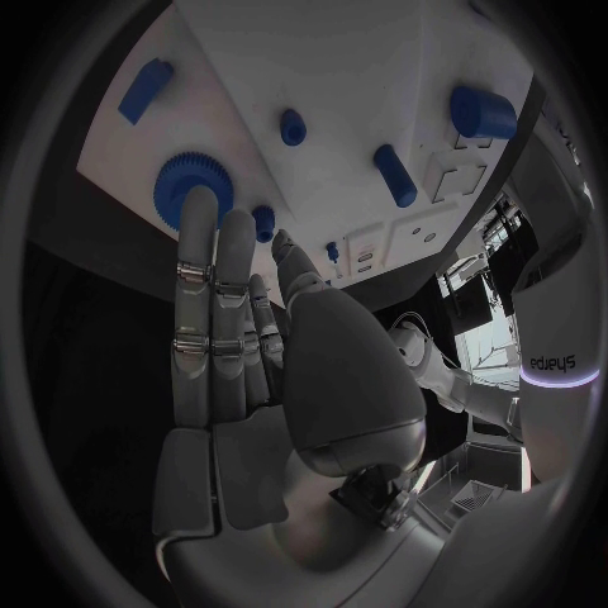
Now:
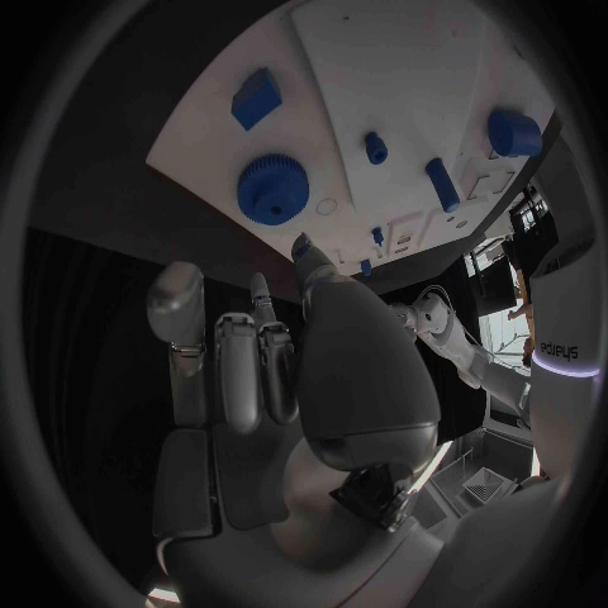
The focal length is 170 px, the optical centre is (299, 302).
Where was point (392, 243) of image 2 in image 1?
[351, 261]
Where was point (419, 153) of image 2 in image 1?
[362, 139]
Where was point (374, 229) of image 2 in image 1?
[328, 245]
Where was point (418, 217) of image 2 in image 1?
[377, 228]
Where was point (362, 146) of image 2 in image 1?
[277, 127]
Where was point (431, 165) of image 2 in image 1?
[379, 154]
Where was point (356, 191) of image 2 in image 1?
[288, 193]
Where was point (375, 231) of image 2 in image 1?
[329, 246]
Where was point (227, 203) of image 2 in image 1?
[151, 211]
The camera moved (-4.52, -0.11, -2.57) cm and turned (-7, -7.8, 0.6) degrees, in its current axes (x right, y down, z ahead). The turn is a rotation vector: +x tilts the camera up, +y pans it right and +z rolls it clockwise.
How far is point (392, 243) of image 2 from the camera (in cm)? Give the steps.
In image 1: (351, 261)
Lens distortion: too large to triangulate
Estimated depth ≈ 25.5 cm
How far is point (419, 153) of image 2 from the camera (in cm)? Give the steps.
In image 1: (362, 139)
Lens distortion: too large to triangulate
Estimated depth ≈ 9.6 cm
